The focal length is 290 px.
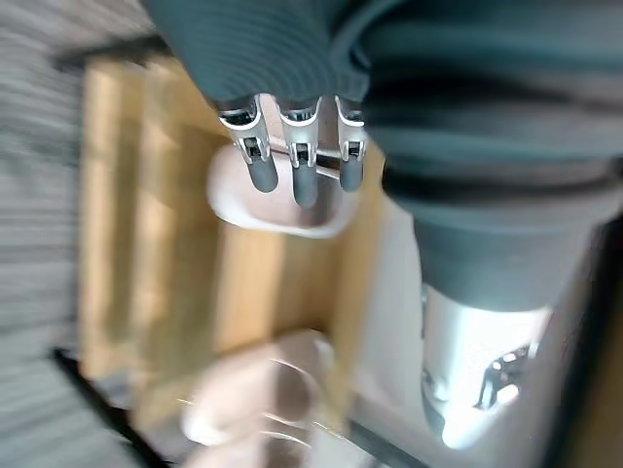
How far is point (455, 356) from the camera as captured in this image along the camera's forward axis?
7.1cm

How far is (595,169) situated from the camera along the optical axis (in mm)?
50

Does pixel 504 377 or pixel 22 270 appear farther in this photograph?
pixel 22 270

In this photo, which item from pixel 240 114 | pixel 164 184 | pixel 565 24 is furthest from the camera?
pixel 164 184

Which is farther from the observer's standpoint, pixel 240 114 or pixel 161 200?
pixel 161 200

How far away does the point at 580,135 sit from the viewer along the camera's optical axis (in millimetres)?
43

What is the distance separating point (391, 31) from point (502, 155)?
26 mm

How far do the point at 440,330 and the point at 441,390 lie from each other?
2.5 cm

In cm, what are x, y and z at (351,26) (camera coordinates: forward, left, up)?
(4.9, -0.5, 3.6)

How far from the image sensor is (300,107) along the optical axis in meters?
0.114

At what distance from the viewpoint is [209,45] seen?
68 millimetres

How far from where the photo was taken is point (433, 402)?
0.298ft

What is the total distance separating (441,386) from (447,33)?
8.2cm

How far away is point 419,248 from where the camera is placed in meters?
0.069

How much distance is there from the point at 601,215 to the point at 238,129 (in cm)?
12.6

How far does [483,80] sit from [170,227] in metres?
0.432

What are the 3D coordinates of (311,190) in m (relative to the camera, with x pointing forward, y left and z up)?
(0.179, 0.005, 0.031)

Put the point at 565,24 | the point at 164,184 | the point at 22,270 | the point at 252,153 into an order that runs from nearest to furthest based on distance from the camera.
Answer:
1. the point at 565,24
2. the point at 252,153
3. the point at 164,184
4. the point at 22,270

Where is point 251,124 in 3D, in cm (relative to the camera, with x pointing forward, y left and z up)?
(12.8, 3.0, 5.1)

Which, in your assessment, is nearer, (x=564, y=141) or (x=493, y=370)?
(x=564, y=141)

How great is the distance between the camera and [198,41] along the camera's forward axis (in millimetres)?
68

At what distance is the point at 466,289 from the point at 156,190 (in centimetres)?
41.4

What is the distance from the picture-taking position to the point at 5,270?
1.592 ft
